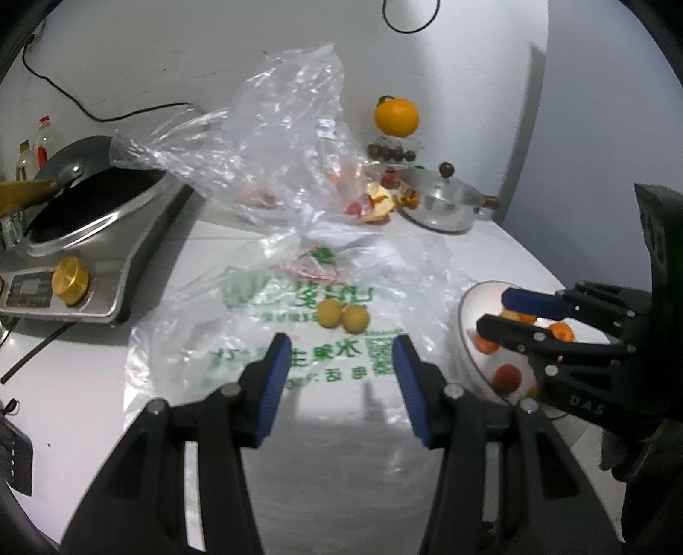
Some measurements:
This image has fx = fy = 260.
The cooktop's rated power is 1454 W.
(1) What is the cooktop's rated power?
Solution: The cooktop's rated power is 1454 W.
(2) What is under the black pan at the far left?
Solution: It is an electric cooktop with a gold knob.
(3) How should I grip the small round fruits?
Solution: Gently, without squeezing them
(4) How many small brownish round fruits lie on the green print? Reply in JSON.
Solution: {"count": 2}
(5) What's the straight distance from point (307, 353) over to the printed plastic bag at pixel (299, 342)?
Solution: 0.6 in.
